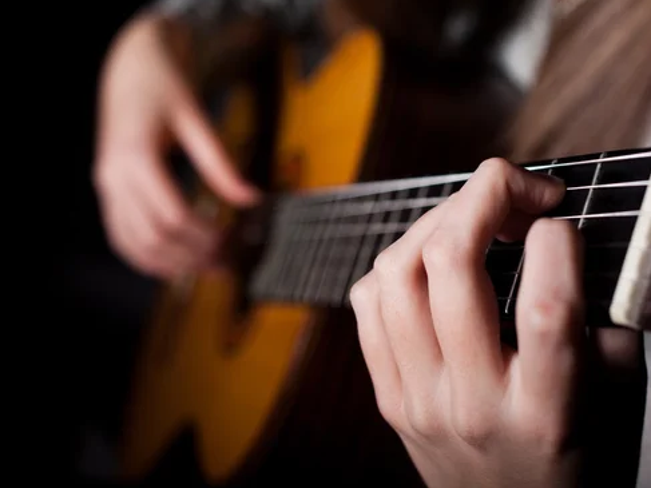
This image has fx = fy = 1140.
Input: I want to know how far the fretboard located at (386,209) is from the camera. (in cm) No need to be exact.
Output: 55 centimeters, roughly.
